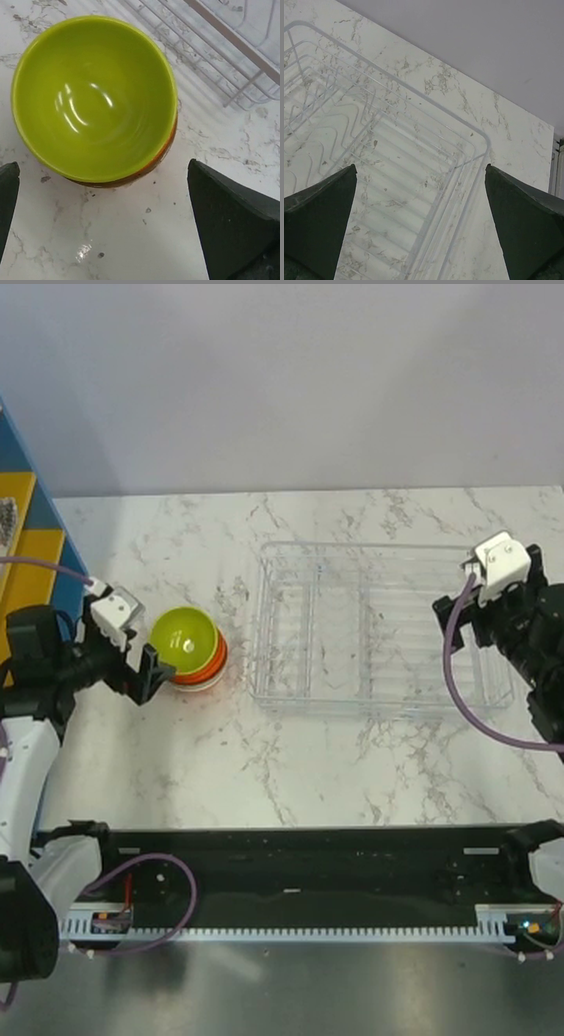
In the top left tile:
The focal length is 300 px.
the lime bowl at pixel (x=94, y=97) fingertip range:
9 cm
